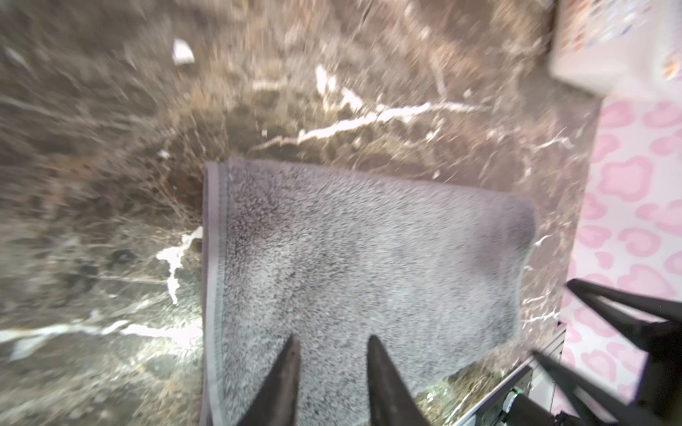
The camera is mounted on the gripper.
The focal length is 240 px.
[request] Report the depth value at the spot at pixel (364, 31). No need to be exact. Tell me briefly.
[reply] Close to 18 cm.
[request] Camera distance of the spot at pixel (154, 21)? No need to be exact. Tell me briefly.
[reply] It's 12 cm away.
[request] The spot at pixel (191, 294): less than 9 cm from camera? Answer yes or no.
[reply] no
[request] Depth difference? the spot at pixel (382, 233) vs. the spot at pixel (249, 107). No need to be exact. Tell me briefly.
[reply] The spot at pixel (382, 233) is farther by 4 cm.
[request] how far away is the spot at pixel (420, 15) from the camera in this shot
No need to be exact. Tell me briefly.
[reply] Depth: 21 cm.
